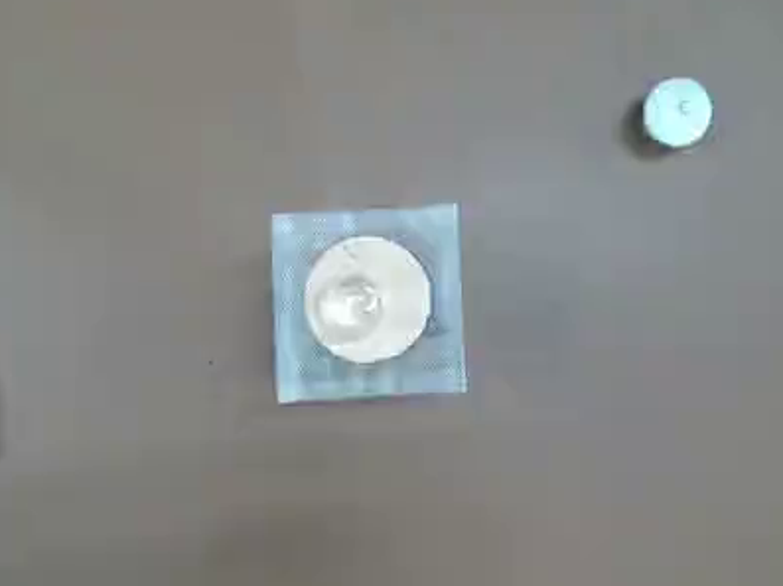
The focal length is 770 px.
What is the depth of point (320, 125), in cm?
63.0
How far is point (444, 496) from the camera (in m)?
0.636
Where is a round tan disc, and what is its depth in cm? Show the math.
Location: (369, 296)
Edges: (304, 300), (430, 300)
Size in the image = 430 - 304 = 126 px
Real size ≈ 8.3 cm
Depth = focal length · real size / size in the image = 770 · 8.3 / 126 = 50.7 cm
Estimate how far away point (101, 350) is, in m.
0.644
